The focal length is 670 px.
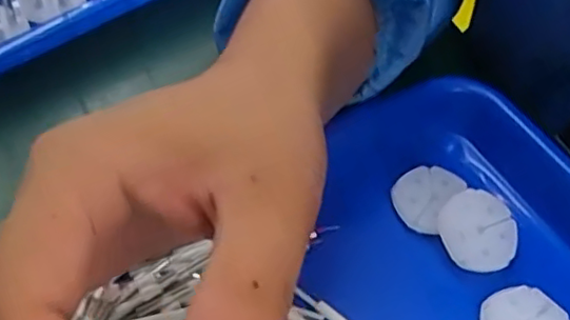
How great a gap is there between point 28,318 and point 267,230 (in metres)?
0.059

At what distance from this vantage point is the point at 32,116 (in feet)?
1.224

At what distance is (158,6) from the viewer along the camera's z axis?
0.424 meters

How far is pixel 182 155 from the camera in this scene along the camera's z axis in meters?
0.180

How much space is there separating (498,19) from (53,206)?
0.296 meters

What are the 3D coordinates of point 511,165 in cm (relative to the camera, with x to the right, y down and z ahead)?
(11.9, 0.3, 35.1)

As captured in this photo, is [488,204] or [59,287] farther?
[488,204]

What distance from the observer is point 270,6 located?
10.75 inches

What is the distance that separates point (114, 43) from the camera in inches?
16.20

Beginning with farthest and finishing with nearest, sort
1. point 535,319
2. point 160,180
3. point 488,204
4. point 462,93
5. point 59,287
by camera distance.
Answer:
1. point 462,93
2. point 488,204
3. point 535,319
4. point 160,180
5. point 59,287

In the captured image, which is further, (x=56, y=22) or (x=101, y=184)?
(x=56, y=22)

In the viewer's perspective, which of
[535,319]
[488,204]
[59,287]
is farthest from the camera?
[488,204]

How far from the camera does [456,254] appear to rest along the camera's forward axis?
0.299m

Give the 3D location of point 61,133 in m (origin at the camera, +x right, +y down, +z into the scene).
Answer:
(-0.060, -0.007, 0.180)

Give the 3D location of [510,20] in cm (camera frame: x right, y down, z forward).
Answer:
(12.4, -7.7, 37.0)

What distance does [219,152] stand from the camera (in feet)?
0.597

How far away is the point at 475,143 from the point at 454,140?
0.037ft

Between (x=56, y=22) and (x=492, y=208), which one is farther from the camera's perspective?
(x=56, y=22)

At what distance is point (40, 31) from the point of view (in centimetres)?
35.4

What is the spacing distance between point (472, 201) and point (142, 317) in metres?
0.158

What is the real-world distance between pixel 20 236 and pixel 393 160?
0.222m

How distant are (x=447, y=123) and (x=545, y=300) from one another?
0.352ft

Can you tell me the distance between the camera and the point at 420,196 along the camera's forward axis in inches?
12.58
